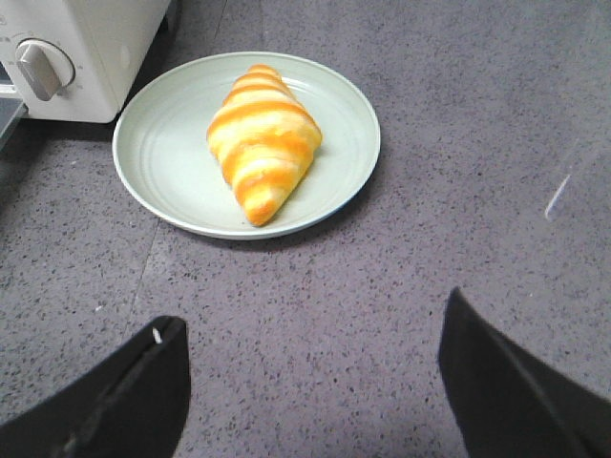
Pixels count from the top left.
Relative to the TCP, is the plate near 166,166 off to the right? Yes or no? no
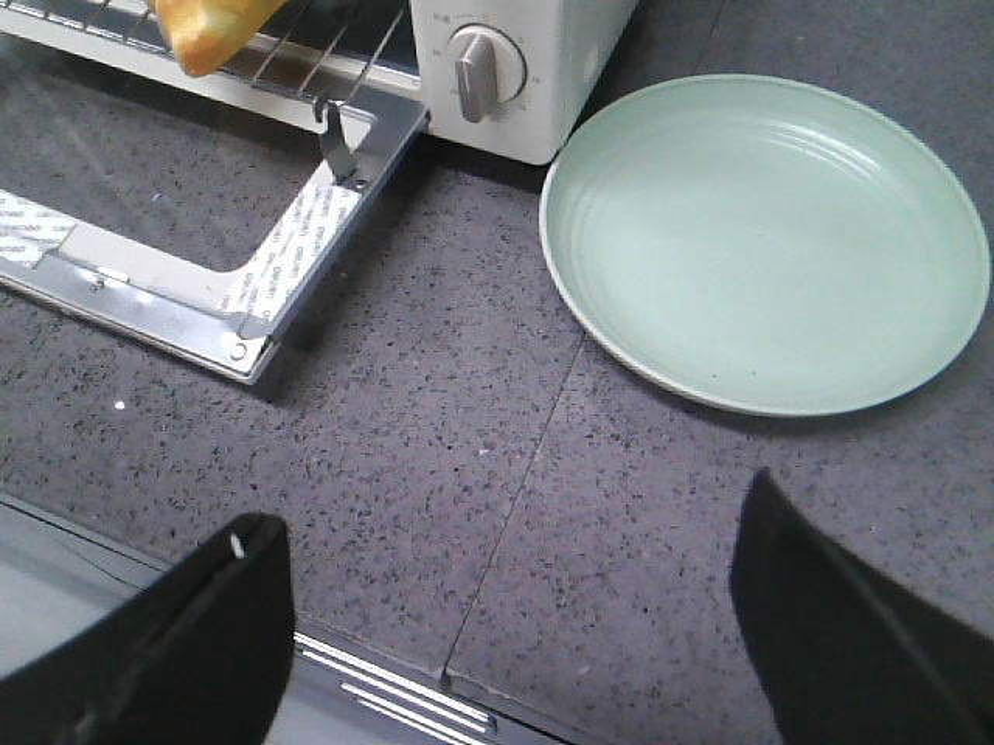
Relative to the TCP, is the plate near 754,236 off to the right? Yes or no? yes
